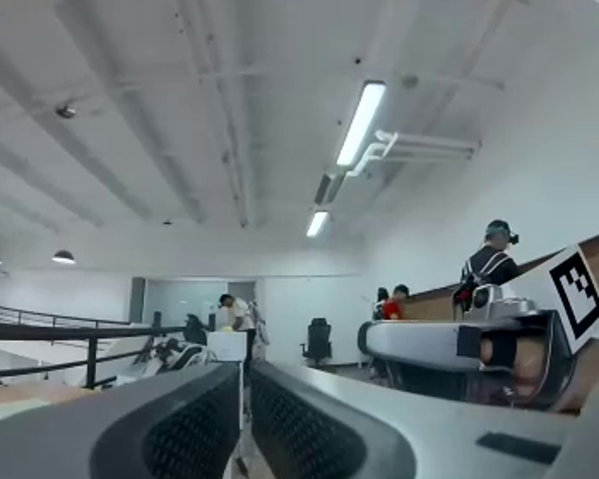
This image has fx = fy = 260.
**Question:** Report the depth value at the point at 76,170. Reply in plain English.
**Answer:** 377 cm or so.

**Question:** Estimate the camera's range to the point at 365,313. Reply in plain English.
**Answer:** Close to 663 cm.

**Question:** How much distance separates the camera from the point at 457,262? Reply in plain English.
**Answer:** 370 cm.

